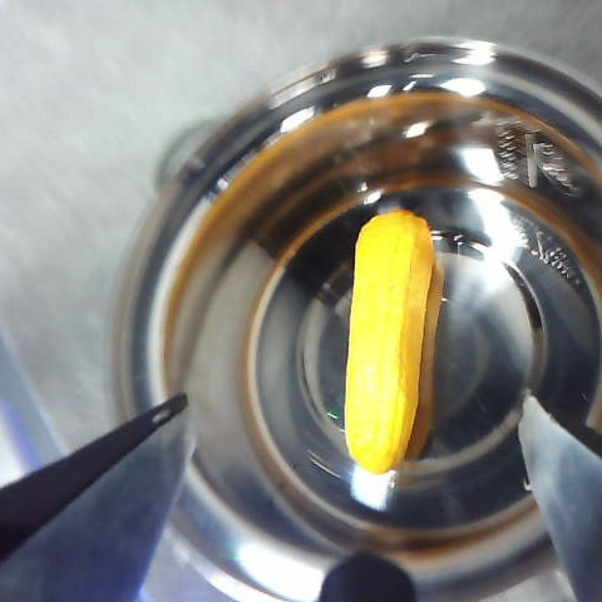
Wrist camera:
Q1. For my lab report, what is the width of the corn? Reply in plain English.
A1. From the image, the width of the corn is estimated at 3.5 cm.

Q2. how long the corn in real life
Reply in plain English.
A2. Measured end to end, the corn is approximately 12.9 cm.

Q3. What is the depth value of the corn? Reply in plain English.
A3. Seen from the camera, the corn lies at a depth of 26.5 cm.

